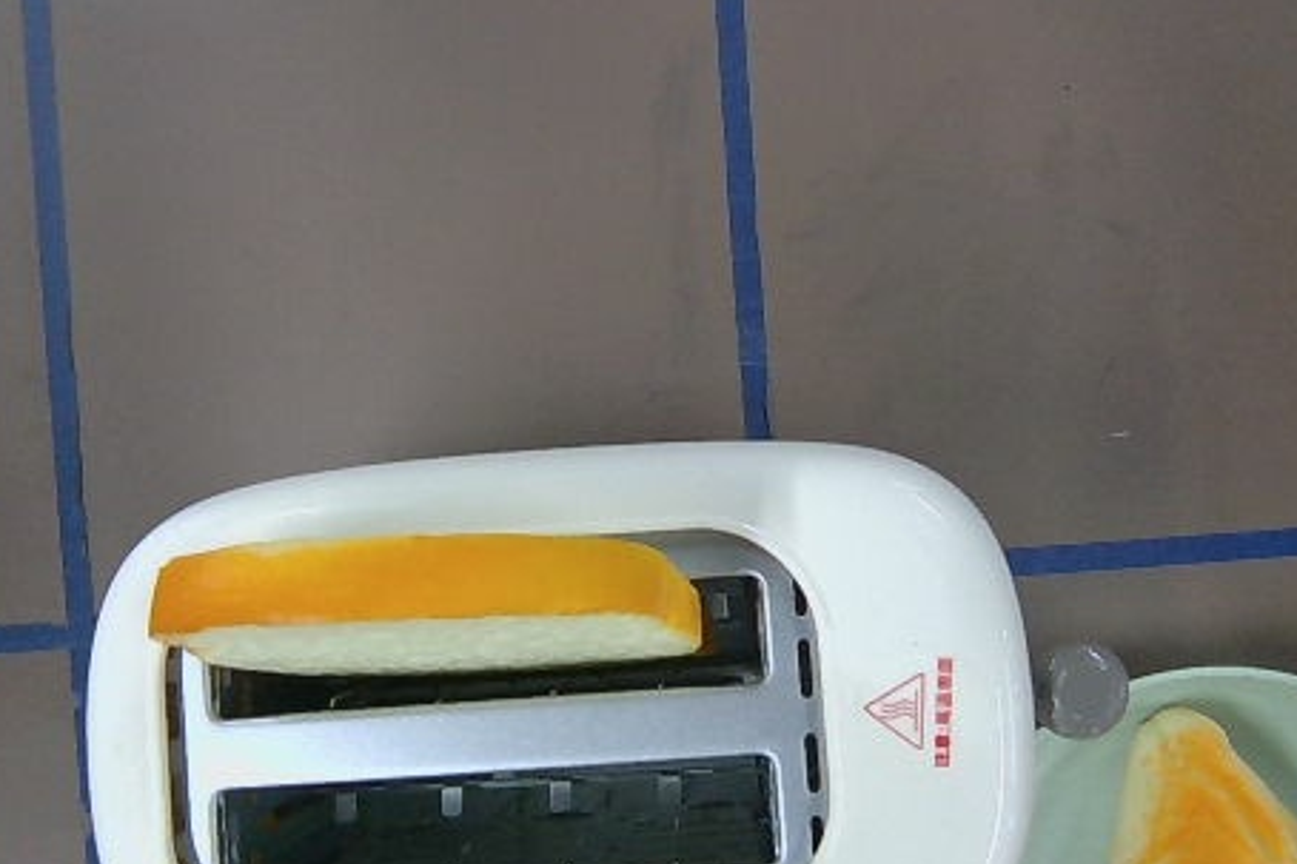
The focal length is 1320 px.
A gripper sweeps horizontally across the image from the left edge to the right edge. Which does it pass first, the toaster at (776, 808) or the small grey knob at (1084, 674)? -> The toaster.
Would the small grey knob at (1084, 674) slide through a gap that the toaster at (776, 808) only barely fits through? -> Yes.
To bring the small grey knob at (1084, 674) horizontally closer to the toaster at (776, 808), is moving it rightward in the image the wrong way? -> Yes.
